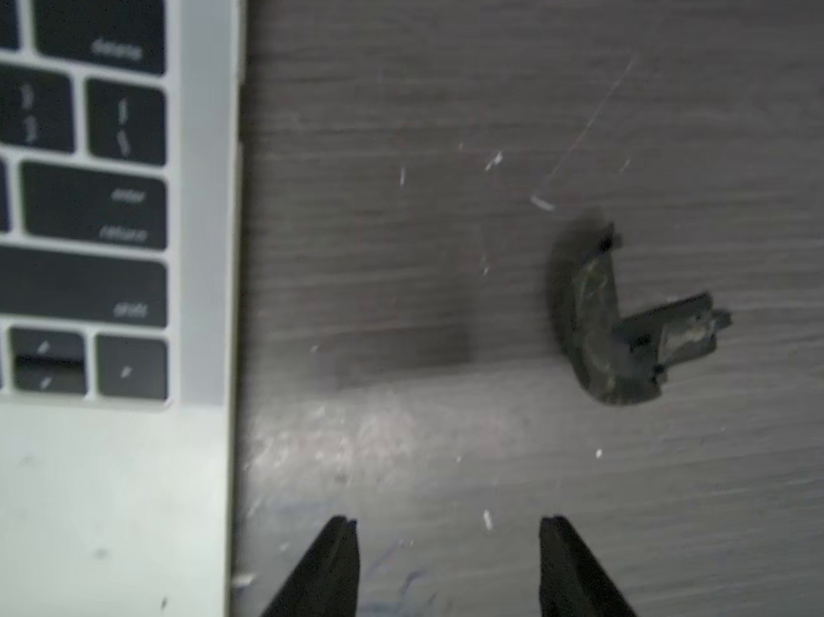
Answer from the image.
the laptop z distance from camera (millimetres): 94
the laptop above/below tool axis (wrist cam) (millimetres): up: 95
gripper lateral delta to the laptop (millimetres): left: 89
